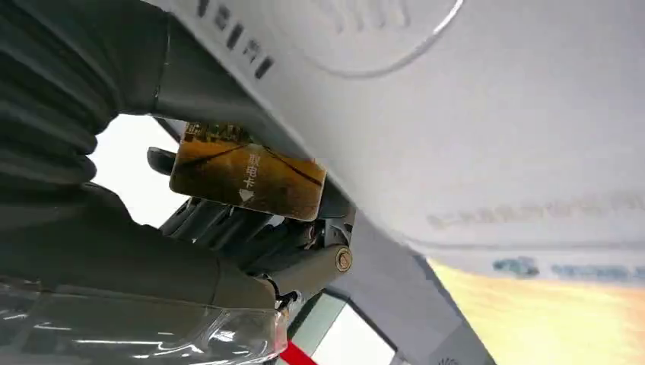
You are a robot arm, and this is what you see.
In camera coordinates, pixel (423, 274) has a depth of 6 ft.
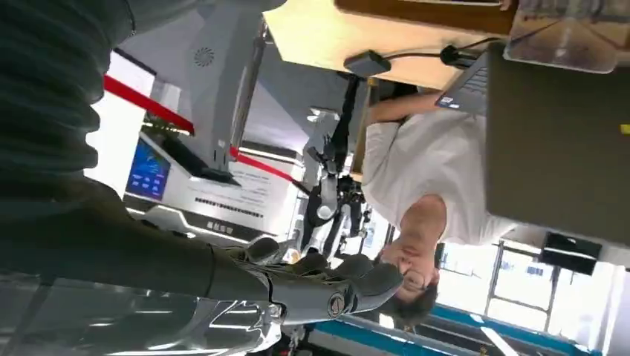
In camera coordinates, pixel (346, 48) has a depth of 2 ft.
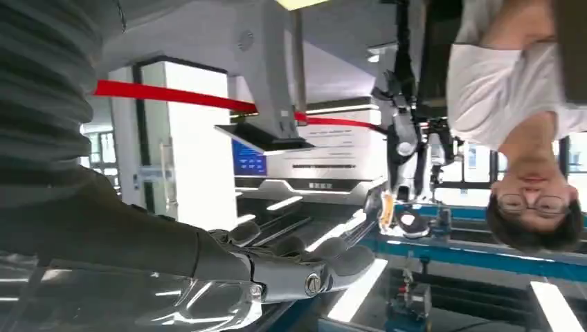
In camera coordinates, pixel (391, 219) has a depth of 7 ft.
